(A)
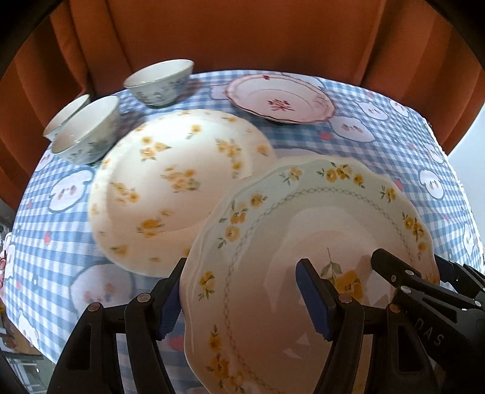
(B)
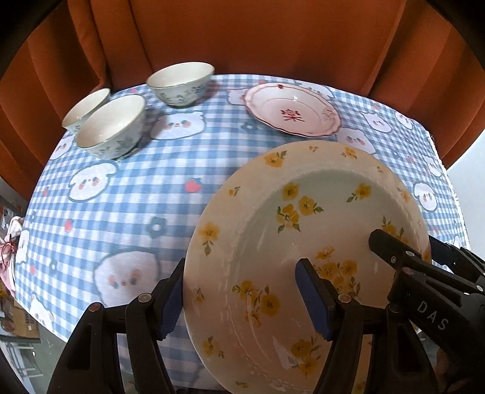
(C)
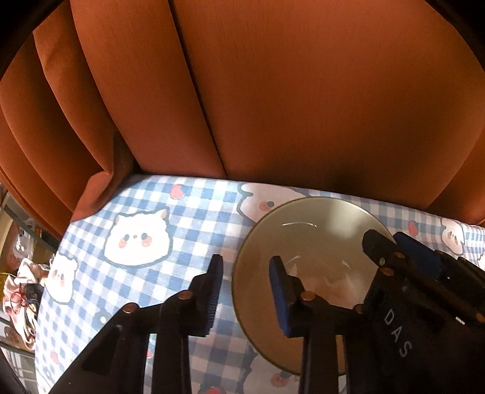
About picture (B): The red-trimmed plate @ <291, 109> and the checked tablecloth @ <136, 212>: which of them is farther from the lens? The red-trimmed plate.
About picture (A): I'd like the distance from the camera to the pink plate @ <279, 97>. 28.4 cm.
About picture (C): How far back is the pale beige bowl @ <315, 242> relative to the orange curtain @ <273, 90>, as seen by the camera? 2.4 cm.
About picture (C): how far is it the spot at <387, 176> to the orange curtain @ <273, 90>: 18.8 cm.
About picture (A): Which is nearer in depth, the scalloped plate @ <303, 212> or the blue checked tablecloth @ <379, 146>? The scalloped plate.
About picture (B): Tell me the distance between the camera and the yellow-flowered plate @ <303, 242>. 12.6 cm.
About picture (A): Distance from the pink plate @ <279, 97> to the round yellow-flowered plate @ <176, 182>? 23.8 cm.
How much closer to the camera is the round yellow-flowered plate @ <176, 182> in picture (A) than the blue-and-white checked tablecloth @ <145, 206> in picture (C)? 4.8 cm.
